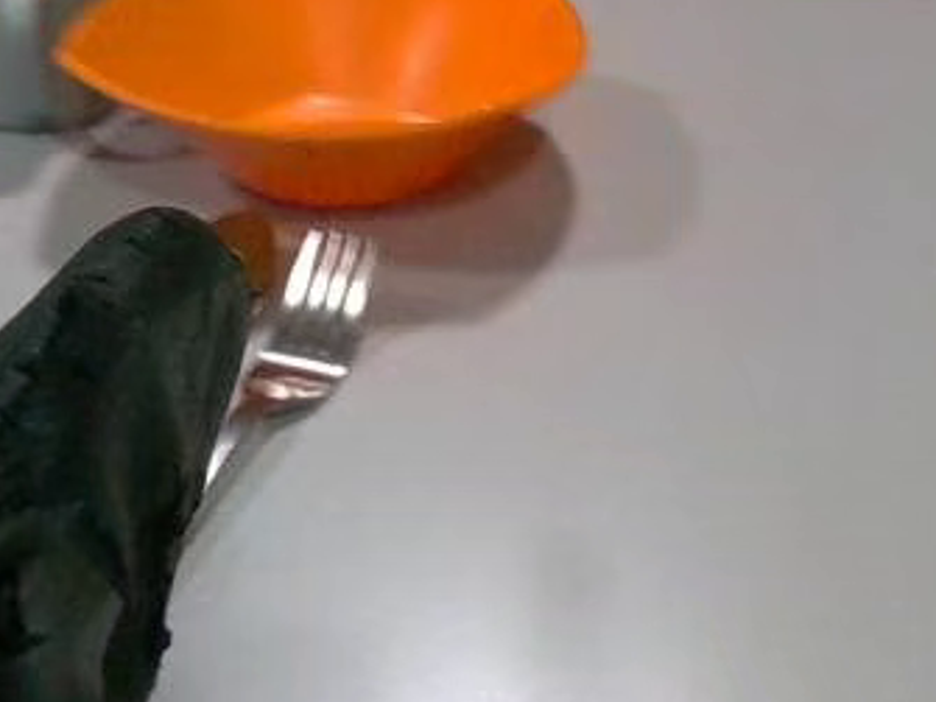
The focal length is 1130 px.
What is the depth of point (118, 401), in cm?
7.4
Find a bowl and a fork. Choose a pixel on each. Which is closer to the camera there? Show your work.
Bowl: at (342, 79), depth ≈ 48.4 cm
Fork: at (311, 351), depth ≈ 32.9 cm
Compare the depths: 32.9 < 48.4
Answer: fork
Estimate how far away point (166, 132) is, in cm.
45.5
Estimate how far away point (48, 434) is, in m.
0.07
